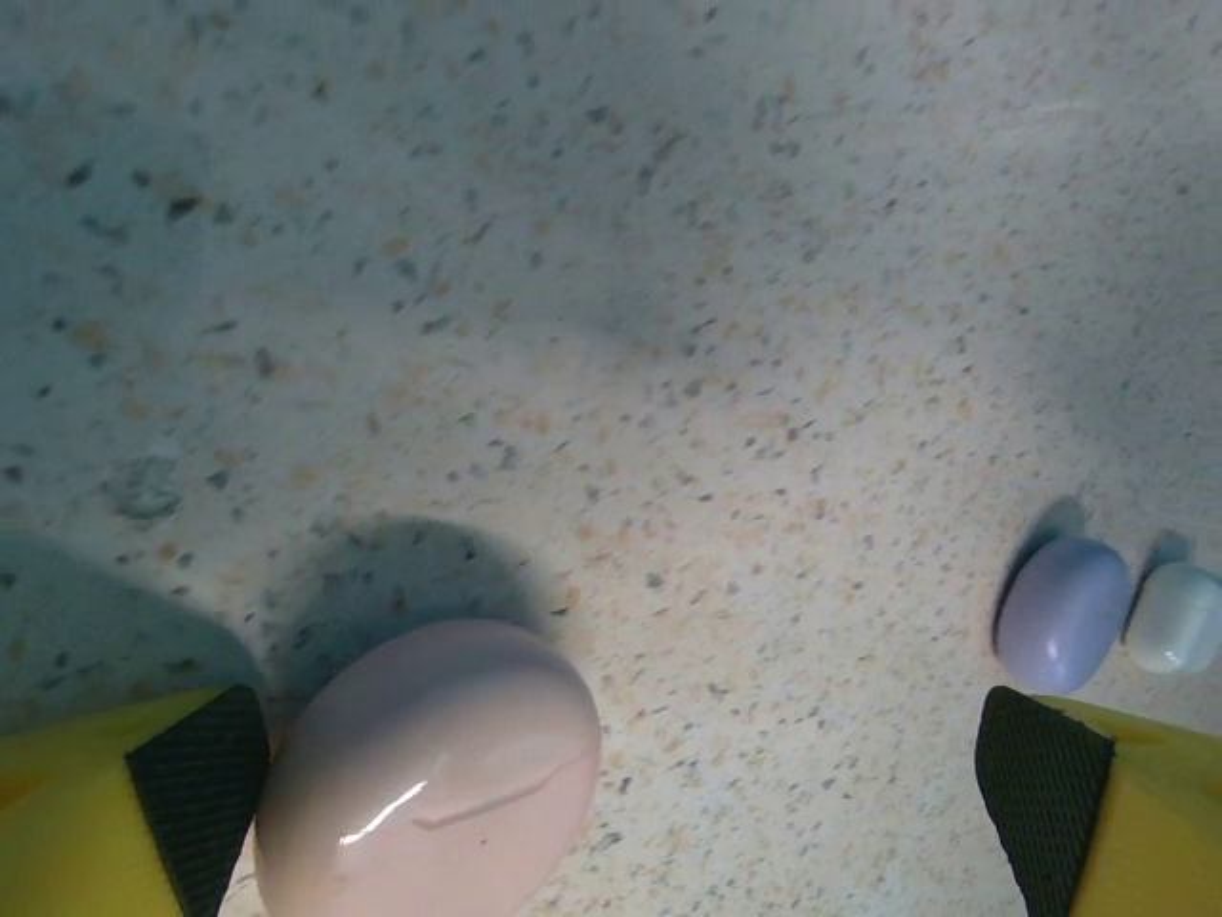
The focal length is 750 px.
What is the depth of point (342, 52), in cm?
8.6
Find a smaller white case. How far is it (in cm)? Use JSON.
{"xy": [1175, 618], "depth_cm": 27.7}
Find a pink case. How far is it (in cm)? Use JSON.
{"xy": [430, 774], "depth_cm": 8.9}
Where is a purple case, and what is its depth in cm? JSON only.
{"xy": [1062, 612], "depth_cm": 20.6}
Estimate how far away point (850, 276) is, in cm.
14.7
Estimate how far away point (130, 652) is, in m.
0.087
